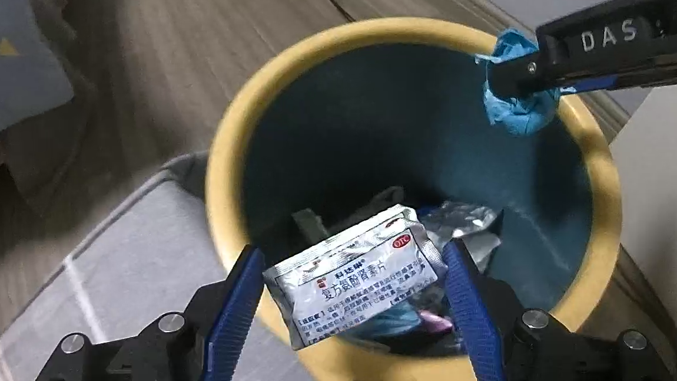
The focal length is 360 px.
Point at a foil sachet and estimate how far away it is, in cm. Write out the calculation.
Pixel: (355, 281)
Edges: (332, 235), (374, 316)
Size in the image = √((374 - 332)² + (316 - 235)²) = 91 px
True size ≈ 3.1 cm
Depth = focal length · true size / size in the image = 360 · 3.1 / 91 = 12.3 cm
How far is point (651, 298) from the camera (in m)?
0.38
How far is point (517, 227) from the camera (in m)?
0.33
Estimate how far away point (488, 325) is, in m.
0.07
